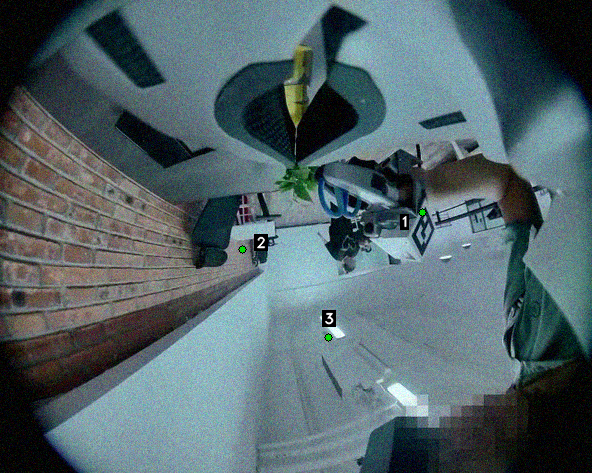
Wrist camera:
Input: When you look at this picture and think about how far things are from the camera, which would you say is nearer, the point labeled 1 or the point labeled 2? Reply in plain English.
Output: The nearer to the camera, of the point labeled 1 and the point labeled 2, is the point labeled 1.
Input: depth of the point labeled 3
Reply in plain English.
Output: In camera coordinates, the point labeled 3 has a depth of 2.487 m.
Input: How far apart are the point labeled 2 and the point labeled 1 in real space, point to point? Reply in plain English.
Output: In the real scene, the point labeled 2 and the point labeled 1 are separated by 2.374 m, point to point.
